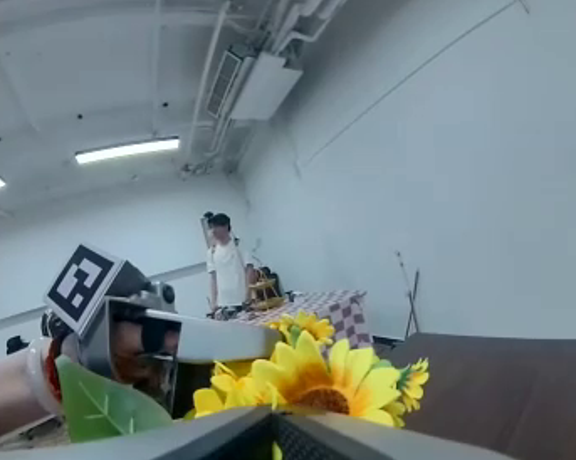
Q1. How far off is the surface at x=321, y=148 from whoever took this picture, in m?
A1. Roughly 2.542 m.

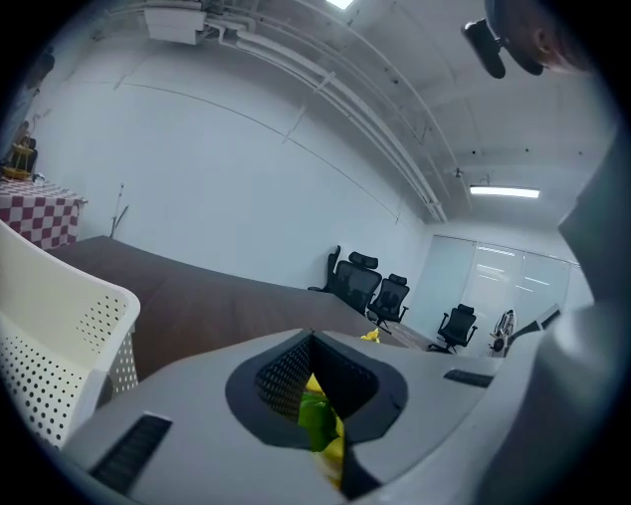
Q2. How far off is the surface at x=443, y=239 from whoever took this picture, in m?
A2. Roughly 2.758 m.

